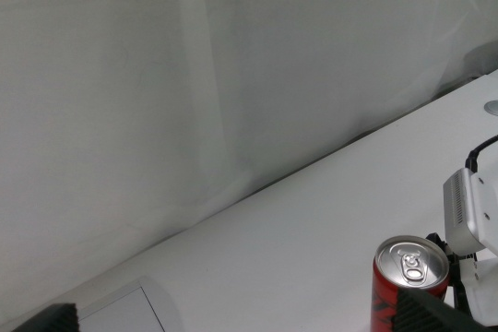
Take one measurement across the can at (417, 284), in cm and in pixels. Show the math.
Real size ≈ 4.9 cm
Opposite edges: (373, 284), (447, 284)
Size in pixels = 447 - 373 = 74 px
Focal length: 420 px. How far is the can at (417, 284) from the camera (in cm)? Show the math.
Depth = focal length · real size / size in pixels = 420 · 4.9 / 74 = 27.8 cm
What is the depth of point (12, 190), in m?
0.396
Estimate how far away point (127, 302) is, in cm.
49.8
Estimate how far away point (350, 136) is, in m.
0.676
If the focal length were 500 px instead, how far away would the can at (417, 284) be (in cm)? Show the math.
Depth = focal length · real size / size in pixels = 500 · 4.9 / 74 = 33.1 cm
